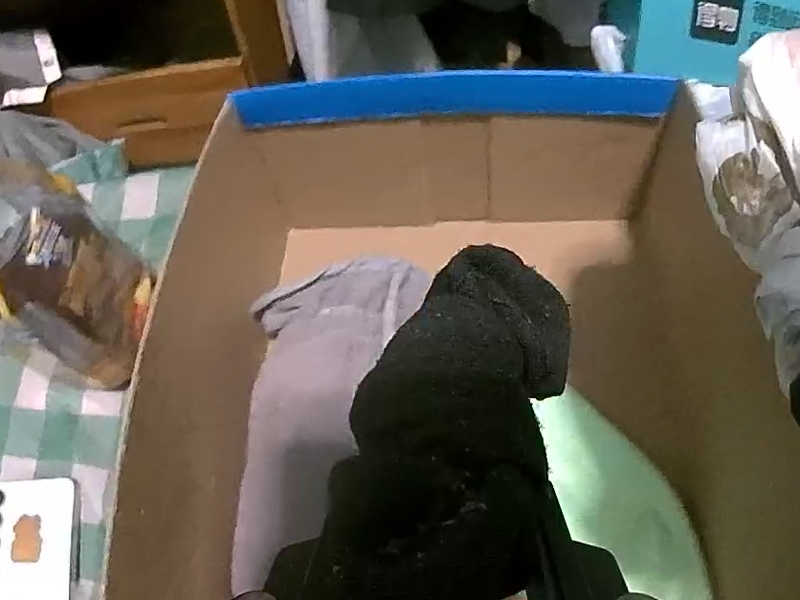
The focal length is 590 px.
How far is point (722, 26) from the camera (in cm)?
43.7
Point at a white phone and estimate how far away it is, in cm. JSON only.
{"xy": [26, 568], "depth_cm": 25.5}
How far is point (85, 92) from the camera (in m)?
0.690
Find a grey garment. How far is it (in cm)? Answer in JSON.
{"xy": [329, 326], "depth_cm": 25.6}
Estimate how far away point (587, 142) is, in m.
0.282
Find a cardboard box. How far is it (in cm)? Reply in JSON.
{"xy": [574, 171], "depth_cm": 30.2}
